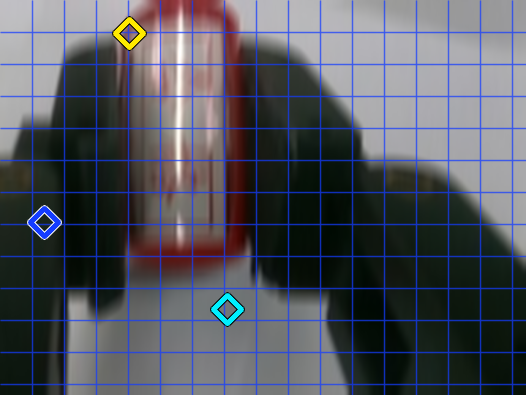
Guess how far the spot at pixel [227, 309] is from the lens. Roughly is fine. about 5 in
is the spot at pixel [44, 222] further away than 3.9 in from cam no
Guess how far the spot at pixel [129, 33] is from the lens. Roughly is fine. about 4 in
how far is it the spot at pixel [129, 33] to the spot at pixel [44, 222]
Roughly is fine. about 2 in
